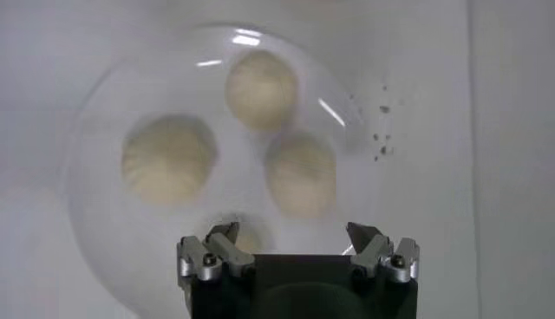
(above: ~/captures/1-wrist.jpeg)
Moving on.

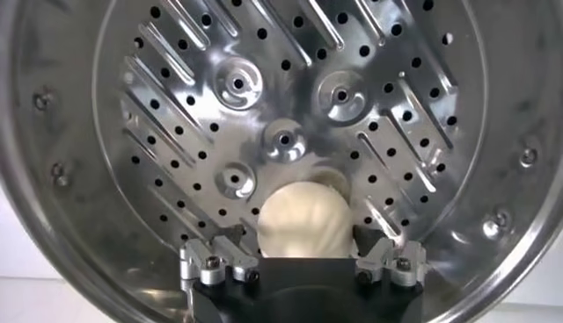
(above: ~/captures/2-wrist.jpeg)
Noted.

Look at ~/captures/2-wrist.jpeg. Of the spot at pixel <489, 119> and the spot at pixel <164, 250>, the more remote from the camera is the spot at pixel <164, 250>.
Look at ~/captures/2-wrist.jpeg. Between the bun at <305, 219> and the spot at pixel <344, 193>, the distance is 4 cm.
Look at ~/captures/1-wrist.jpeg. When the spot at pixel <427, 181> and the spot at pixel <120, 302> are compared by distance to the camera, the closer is the spot at pixel <120, 302>.
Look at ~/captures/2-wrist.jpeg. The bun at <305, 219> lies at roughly 23 cm from the camera.
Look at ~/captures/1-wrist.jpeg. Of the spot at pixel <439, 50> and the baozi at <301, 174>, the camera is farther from the spot at pixel <439, 50>.
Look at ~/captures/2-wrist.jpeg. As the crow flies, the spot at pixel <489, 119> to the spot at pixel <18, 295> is 69 cm.
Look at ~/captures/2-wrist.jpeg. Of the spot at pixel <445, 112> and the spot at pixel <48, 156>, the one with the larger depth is the spot at pixel <445, 112>.
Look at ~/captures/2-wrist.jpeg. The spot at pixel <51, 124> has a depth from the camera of 18 cm.
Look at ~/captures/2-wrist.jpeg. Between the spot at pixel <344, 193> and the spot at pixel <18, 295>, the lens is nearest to the spot at pixel <344, 193>.
